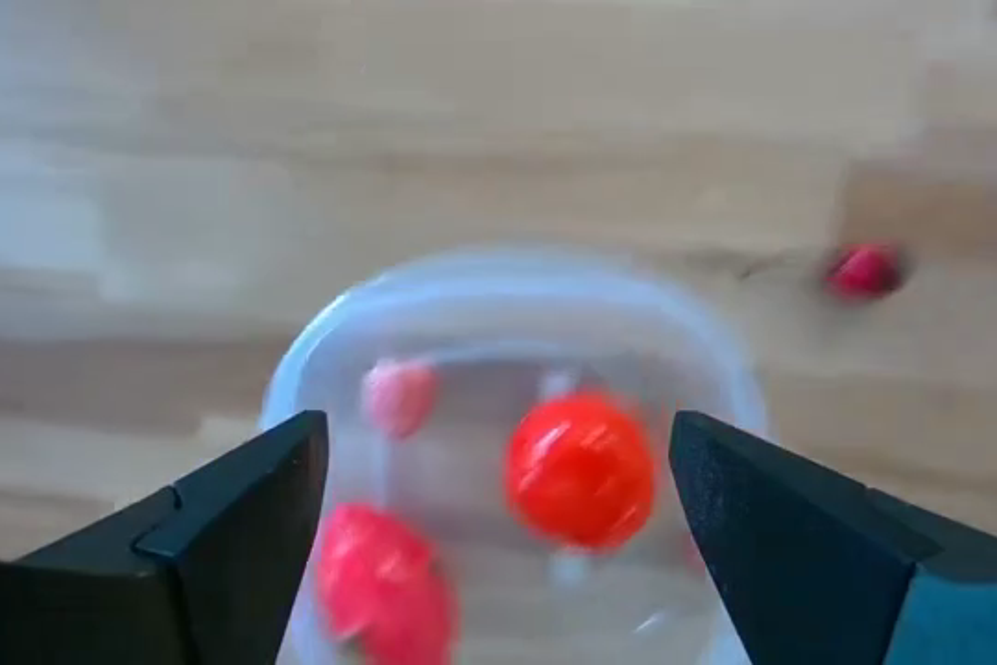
Does the red tomato seen at (578, 464) lie within 60 mm of the gripper's fingertips in a direct line?
[A] Yes
[B] No
B
Is the hand placed to the left of the small red cherry seen at (866, 274)?
[A] Yes
[B] No
A
After a forward step of 200 mm, would the gripper's fingertips sit beyond the small red cherry seen at (866, 274)?
[A] No
[B] Yes
B
To be placed on the red tomato seen at (578, 464), does the small red cherry seen at (866, 274) have to go down or up in the frame?
[A] down
[B] up
A
